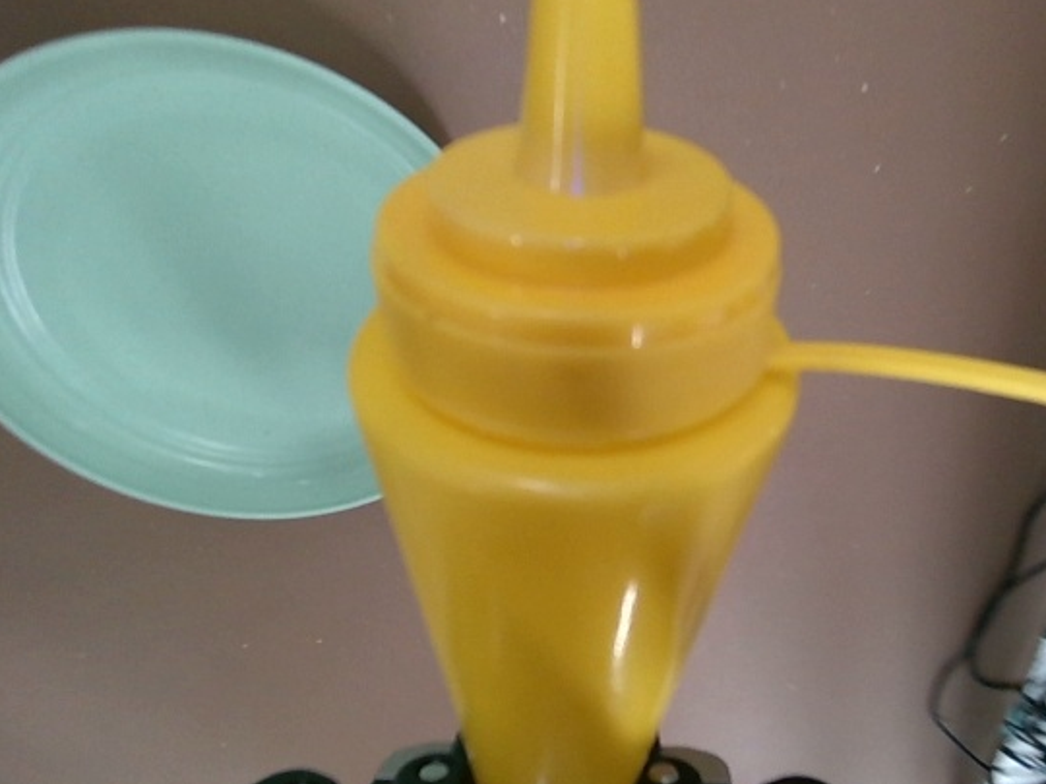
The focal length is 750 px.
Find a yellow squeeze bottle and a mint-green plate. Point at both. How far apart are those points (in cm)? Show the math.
Yellow squeeze bottle: pixel (574, 411), depth ~ 6.7 cm
Mint-green plate: pixel (196, 180), depth ~ 25.8 cm
Gap across the image ~ 16.8 cm
Depth gap = 25.8 - 6.7 = 19.1 cm
Distance = sqrt(gap across the image**2 + depth gap**2) = sqrt(16.8**2 + 19.1**2) = 25.4 cm
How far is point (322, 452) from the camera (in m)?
0.342
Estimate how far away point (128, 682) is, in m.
0.427
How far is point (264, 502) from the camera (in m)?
0.337
